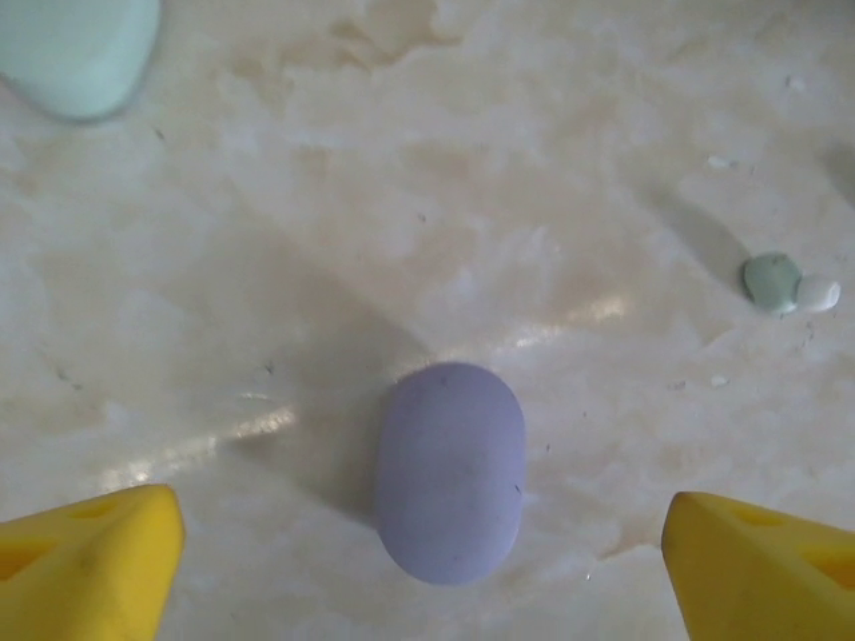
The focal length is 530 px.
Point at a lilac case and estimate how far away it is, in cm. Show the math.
Location: (449, 474)
Edges: (443, 584), (457, 362)
Span in the image = √((457 − 443)² + (584 − 362)²) = 222 px
True span ≈ 5.8 cm
Depth = focal length × true span / span in the image = 530 × 5.8 / 222 = 13.8 cm
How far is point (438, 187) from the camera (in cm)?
17.7
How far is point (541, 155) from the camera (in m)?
0.184
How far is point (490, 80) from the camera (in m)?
0.186
